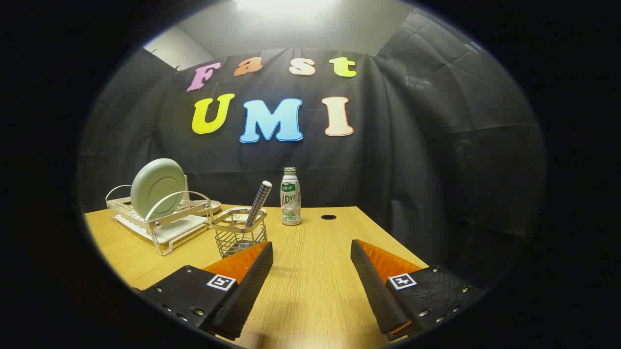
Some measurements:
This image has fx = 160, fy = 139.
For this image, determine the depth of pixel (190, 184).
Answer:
686 mm
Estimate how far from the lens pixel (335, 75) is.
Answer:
792 mm
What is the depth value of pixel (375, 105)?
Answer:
758 mm
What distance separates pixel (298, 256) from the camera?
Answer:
281 mm
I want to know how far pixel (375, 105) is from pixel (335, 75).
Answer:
325 mm
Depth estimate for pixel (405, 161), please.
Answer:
621 mm
